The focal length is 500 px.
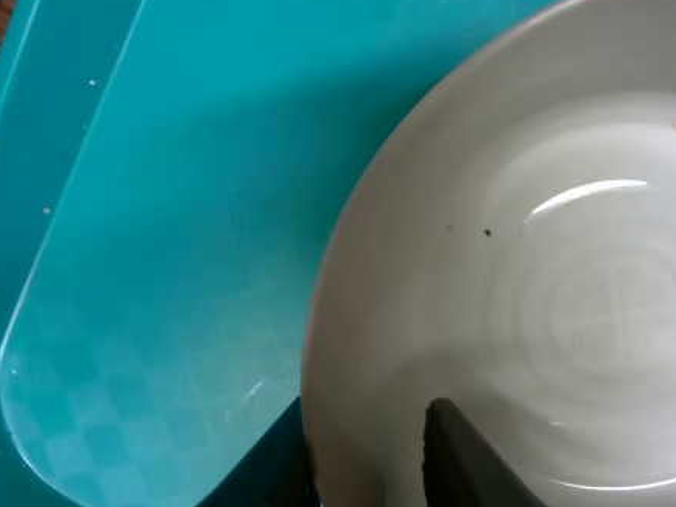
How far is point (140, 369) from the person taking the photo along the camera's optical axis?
0.136 meters

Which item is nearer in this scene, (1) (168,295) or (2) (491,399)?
(2) (491,399)

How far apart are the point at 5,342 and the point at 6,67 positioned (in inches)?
2.91

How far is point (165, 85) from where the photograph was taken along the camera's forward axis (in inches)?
4.77

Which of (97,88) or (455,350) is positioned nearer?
(455,350)

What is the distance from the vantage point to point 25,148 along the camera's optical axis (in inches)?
4.74

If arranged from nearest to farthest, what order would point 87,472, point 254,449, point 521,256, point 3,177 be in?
point 254,449 → point 521,256 → point 3,177 → point 87,472

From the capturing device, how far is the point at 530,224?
0.099m

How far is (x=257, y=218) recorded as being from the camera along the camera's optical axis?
0.123m

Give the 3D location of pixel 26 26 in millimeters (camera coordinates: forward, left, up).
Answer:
(109, 66, 48)

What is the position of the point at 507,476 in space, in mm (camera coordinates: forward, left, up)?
(63, -22, -29)

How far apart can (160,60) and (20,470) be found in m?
0.120

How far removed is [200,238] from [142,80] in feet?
0.131

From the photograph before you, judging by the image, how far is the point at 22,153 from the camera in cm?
12.0

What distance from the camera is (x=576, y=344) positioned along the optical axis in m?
0.104

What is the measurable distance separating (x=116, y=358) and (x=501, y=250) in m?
0.103

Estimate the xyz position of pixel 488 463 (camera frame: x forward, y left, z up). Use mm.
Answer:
(67, -21, -28)

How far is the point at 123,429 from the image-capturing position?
141 mm

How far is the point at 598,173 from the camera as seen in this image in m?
0.094

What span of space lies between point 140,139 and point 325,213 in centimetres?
4.9

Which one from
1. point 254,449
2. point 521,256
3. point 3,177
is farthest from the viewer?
point 3,177

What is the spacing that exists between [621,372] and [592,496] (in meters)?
0.029

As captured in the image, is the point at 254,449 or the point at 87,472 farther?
the point at 87,472
